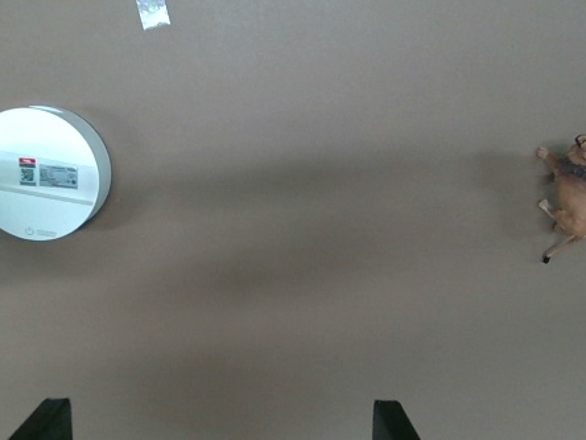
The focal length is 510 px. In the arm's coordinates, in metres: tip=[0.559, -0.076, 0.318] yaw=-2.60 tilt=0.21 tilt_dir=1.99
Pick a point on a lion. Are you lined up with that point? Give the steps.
Lion: pixel (576, 189)
Where the gripper would land: (253, 184)
Offset right in the picture ≈ 0.271 m
Offset up in the picture ≈ 0.003 m
Picture right, in the arm's axes = (cos(yaw), sin(yaw)) = (cos(-2.60), sin(-2.60)) = (-0.857, -0.516)
Picture up, in the arm's axes = (-sin(yaw), cos(yaw)) = (0.516, -0.857)
Move = offset right * picture right + offset up * picture up = 0.271 * (-0.857, -0.516) + 0.003 * (0.516, -0.857) = (-0.231, -0.142) m
Goal = tip + move = (0.559, -0.076) + (-0.231, -0.142) = (0.328, -0.218) m
Distance to move = sqrt((-0.231)^2 + (-0.142)^2) = 0.271 m
Lined up (within 0.02 m)? 0.271 >= 0.02, so no
